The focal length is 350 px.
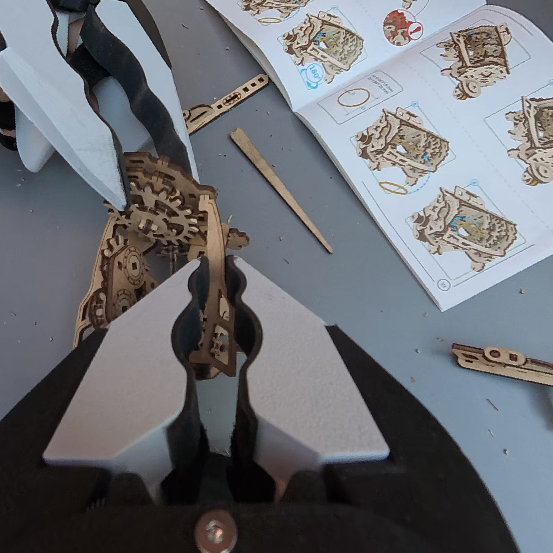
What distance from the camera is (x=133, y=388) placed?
72mm

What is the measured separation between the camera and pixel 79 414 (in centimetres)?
6.5

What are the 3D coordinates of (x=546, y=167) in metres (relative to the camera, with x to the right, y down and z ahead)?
(0.142, -0.058, 0.221)

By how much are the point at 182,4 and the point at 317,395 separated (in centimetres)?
32.0

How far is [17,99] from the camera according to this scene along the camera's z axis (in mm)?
118

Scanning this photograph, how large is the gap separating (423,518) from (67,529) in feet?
0.18

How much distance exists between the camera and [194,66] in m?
0.26

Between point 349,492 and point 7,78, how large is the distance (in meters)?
0.16

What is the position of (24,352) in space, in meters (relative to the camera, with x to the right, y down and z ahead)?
(-0.156, 0.047, 0.190)

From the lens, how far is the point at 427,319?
0.20 metres

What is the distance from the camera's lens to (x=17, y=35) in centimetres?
11.5

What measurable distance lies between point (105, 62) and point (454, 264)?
203 mm

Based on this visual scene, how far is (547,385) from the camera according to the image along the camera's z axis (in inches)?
6.90

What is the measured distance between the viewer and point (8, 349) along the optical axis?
0.19m

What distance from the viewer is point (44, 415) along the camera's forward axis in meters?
0.06

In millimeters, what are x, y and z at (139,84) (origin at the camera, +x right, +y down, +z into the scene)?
(-65, -87, 156)
